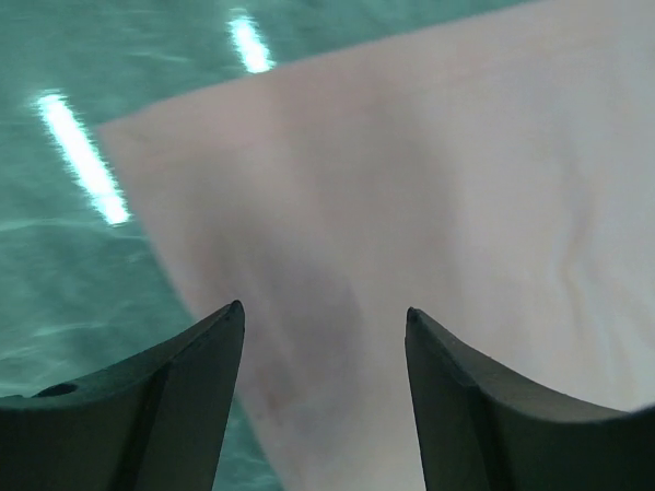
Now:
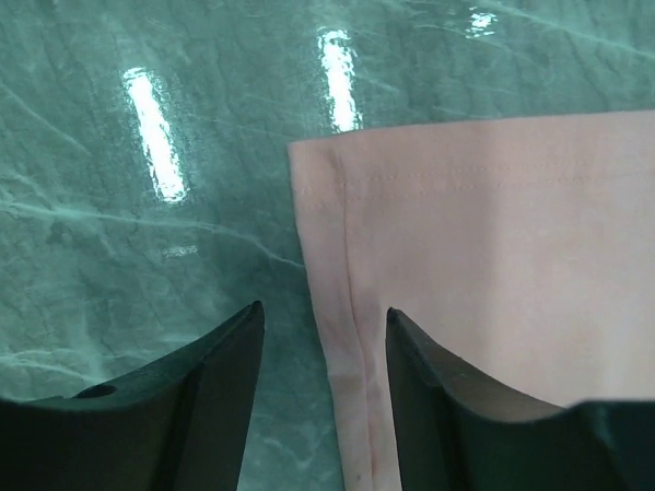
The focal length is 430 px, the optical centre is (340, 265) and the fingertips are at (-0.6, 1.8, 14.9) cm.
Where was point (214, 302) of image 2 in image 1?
[76, 289]
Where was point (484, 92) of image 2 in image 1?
[272, 44]
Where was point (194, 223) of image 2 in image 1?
[29, 222]
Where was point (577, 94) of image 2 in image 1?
[361, 27]
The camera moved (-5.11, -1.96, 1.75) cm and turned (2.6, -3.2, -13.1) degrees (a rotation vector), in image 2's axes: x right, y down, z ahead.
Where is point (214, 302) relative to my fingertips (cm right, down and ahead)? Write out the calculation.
Same point in image 1: (76, 289)
Lens distortion: small
Corrected for the turn = (76, 289) rotated by (-2.6, 3.2, 13.1) degrees = (107, 251)
Disparity in x = 107 - 214 = -107 px
Pixels from centre = 107 - 340 = -233 px
Depth = (focal length * move right - pixels from centre * move ahead) / disparity = (430 * (-5.11) - (-233) * 1.75) / (-107) = (-2197.3 - (-407.75)) / (-107) = -1789.55 / (-107) = 16.7 cm
Right of the camera = (x - centre x) * depth / focal length = (214 - 340) * 16.7 / 430 = -4.9 cm
Down from the camera = (y - centre y) * depth / focal length = (302 - 265) * 16.7 / 430 = 1.4 cm
From the fingertips = (right, down, depth) - fingertips = (-4.9, 1.4, 16.7) - (-0.6, 1.8, 14.9) = (-4.3, -0.4, 1.8) cm
Between the fingers? maybe
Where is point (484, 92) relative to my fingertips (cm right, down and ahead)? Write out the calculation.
Same point in image 1: (272, 44)
Lens distortion: small
Corrected for the turn = (272, 44) rotated by (-2.6, 3.2, 13.1) degrees = (346, 62)
Disparity in x = 346 - 484 = -138 px
Pixels from centre = 346 - 340 = 6 px
Depth = (focal length * move right - pixels from centre * move ahead) / disparity = (430 * (-5.11) - 6 * 1.75) / (-138) = (-2197.3 - 10.5) / (-138) = -2207.8 / (-138) = 16.0 cm
Right of the camera = (x - centre x) * depth / focal length = (484 - 340) * 16.0 / 430 = 5.4 cm
Down from the camera = (y - centre y) * depth / focal length = (92 - 265) * 16.0 / 430 = -6.4 cm
From the fingertips = (right, down, depth) - fingertips = (5.4, -6.4, 16.0) - (-0.6, 1.8, 14.9) = (6.0, -8.2, 1.1) cm
Between the fingers? no
